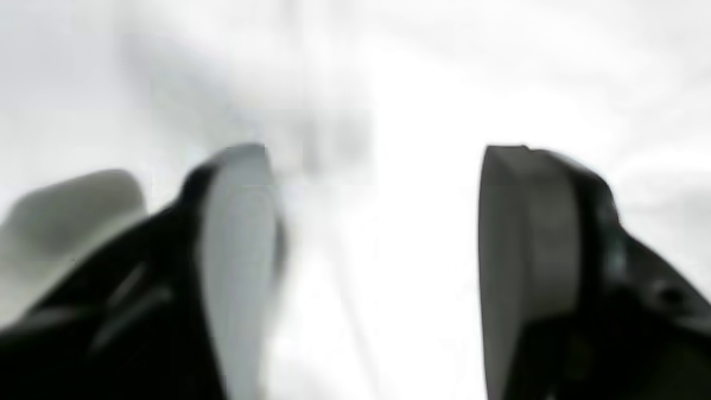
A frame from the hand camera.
(1) Which is the far one, the spot at (x=281, y=344) or the spot at (x=52, y=324)? Use a full sentence.
Solution: Depth comparison of the spot at (x=281, y=344) and the spot at (x=52, y=324): the farther is the spot at (x=281, y=344).
(2) Please report the distance between the lens and the spot at (x=451, y=150). Use a full sentence.
Solution: In camera coordinates, the spot at (x=451, y=150) has a depth of 9.1 in.
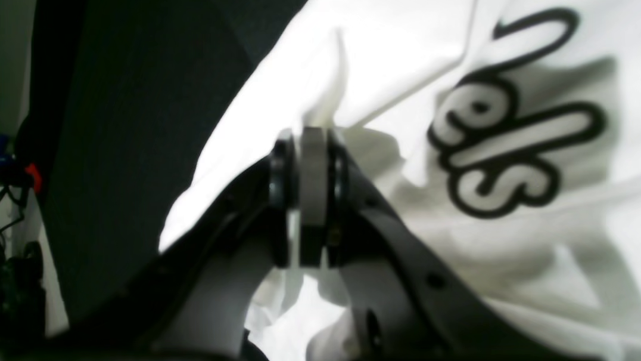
(3) Which is the far one, the spot at (x=26, y=79) or the spot at (x=70, y=189)? Use a full sentence.
Solution: Depth comparison of the spot at (x=26, y=79) and the spot at (x=70, y=189): the farther is the spot at (x=26, y=79).
(4) Please report the distance between the lens and the spot at (x=206, y=3). Use a full sentence.
Solution: In camera coordinates, the spot at (x=206, y=3) has a depth of 7.6 in.
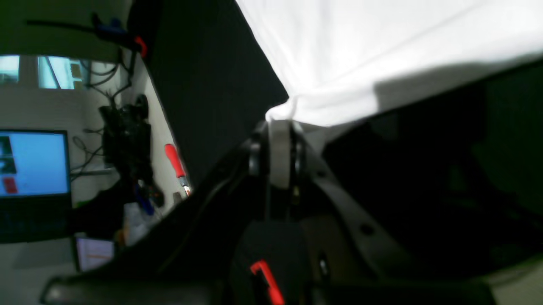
(5) Which is the far one, the spot at (x=146, y=215) or the spot at (x=176, y=67)? Use a full sentence.
Solution: Depth comparison of the spot at (x=146, y=215) and the spot at (x=176, y=67): the farther is the spot at (x=146, y=215).
(6) Please report the distance between the lens and the spot at (x=300, y=244). Use a full sentence.
Solution: In camera coordinates, the spot at (x=300, y=244) has a depth of 9.8 in.
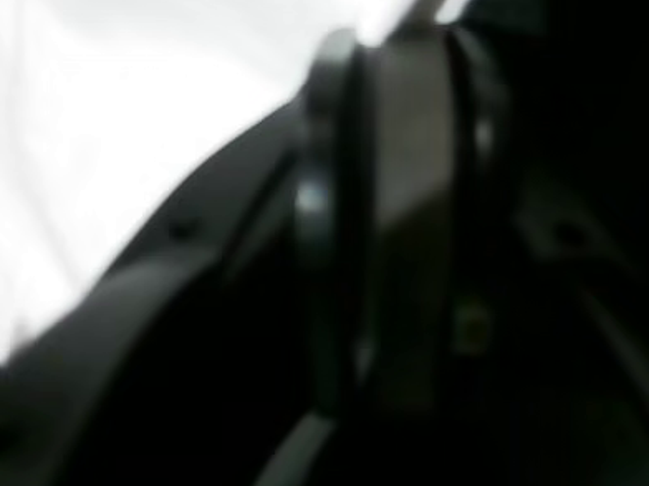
(7) Please report the distance between the lens and the spot at (x=199, y=235). Use a full sentence.
Solution: In camera coordinates, the spot at (x=199, y=235) has a depth of 3.5 in.
